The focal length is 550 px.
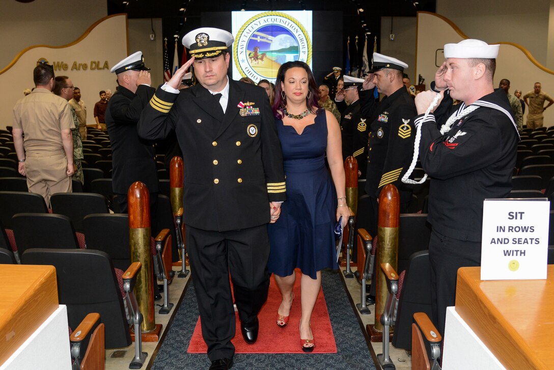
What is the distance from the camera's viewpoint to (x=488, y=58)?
2109 mm

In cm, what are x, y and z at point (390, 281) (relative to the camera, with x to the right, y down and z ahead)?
(54, 45, 259)

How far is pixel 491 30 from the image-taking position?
641 inches

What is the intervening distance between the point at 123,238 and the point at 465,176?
6.55ft

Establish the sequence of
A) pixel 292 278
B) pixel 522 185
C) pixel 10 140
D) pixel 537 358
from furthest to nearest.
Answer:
1. pixel 10 140
2. pixel 522 185
3. pixel 292 278
4. pixel 537 358

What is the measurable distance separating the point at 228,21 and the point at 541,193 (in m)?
12.3

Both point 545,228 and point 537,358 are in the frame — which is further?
point 545,228

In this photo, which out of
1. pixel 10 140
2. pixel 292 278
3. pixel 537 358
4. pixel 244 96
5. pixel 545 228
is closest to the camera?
pixel 537 358

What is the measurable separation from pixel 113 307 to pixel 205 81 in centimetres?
115

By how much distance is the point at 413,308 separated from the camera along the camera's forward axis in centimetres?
257

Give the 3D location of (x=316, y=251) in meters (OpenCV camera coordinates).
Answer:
(0.23, 0.38, 3.09)

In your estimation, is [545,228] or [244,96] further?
[244,96]

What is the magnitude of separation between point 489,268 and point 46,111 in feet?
13.4

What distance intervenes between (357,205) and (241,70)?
1017cm

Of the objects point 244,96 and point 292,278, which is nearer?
point 244,96

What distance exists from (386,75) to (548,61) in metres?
13.4

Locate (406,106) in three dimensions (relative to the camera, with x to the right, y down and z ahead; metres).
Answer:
(0.83, -0.50, 3.53)

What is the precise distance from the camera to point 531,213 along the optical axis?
145cm

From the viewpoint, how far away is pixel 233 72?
47.6 feet

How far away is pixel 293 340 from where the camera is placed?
10.6 feet

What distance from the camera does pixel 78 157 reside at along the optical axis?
494cm

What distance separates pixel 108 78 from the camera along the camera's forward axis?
1636 centimetres

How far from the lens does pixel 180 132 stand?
8.92 ft
